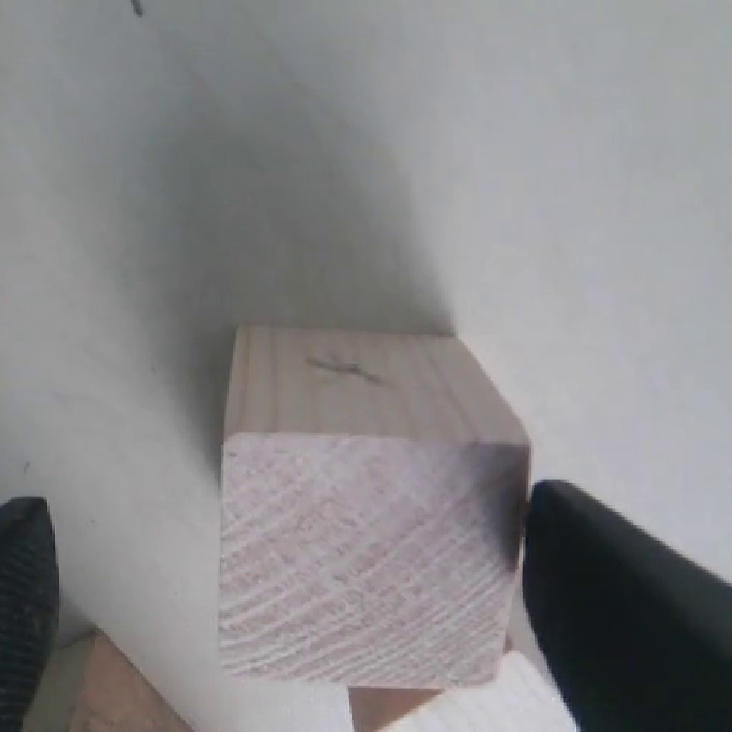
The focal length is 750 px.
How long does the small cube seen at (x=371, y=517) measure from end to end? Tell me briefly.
About 69 mm, I think.

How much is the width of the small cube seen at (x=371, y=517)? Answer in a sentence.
My estimate is 49 mm.

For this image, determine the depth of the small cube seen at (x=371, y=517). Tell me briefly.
Roughly 121 mm from the viewpoint.

